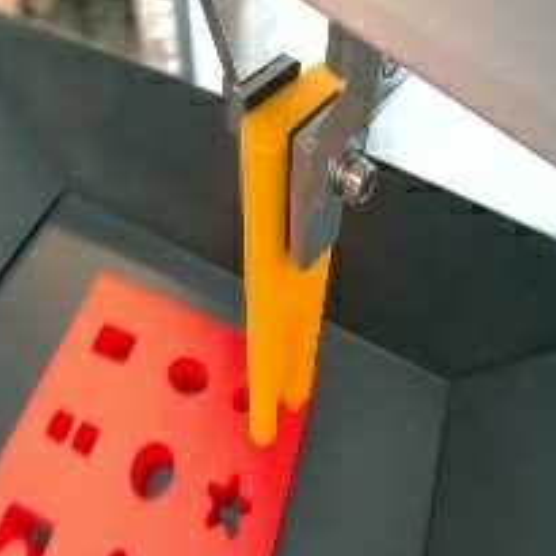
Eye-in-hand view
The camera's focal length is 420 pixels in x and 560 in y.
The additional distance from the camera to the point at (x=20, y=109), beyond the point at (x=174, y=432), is 143 mm.
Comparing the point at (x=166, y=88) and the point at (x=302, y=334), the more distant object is the point at (x=166, y=88).
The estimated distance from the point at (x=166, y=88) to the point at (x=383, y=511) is 364 mm.
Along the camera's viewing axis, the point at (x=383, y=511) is 385 mm out.
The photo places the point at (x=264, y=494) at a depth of 337 mm.
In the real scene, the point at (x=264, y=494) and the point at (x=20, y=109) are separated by 439 mm, point to point.
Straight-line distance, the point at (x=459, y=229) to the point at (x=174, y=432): 277 mm.
